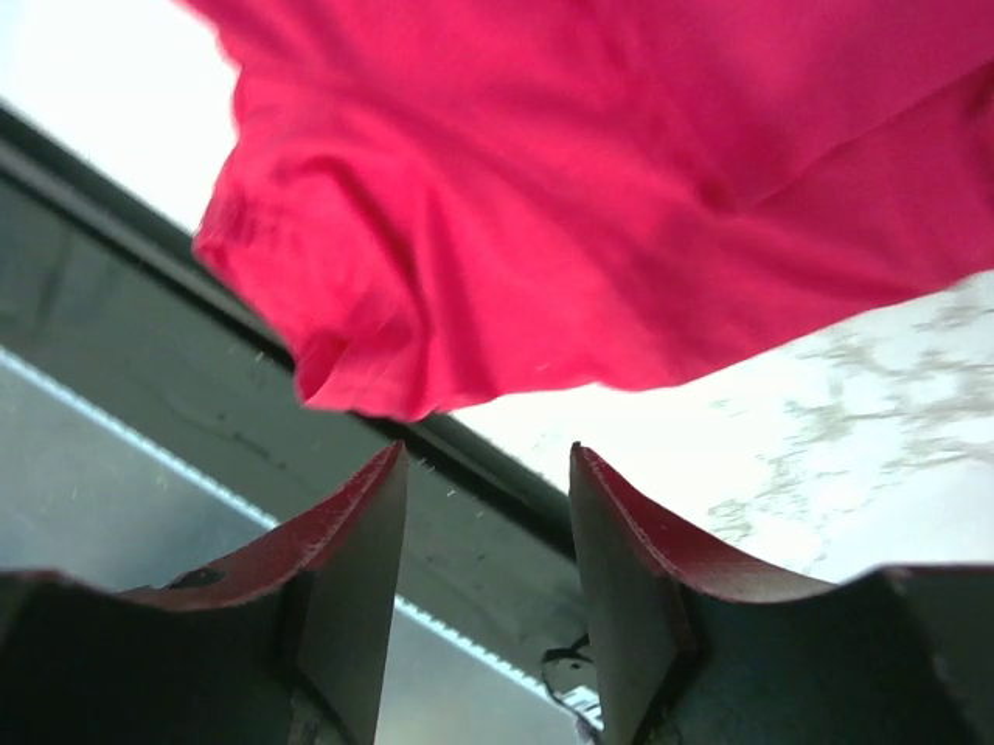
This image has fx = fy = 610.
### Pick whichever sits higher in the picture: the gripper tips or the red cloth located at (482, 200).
the red cloth located at (482, 200)

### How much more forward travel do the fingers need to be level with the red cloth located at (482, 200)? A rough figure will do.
12 centimeters

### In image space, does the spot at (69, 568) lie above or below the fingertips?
below

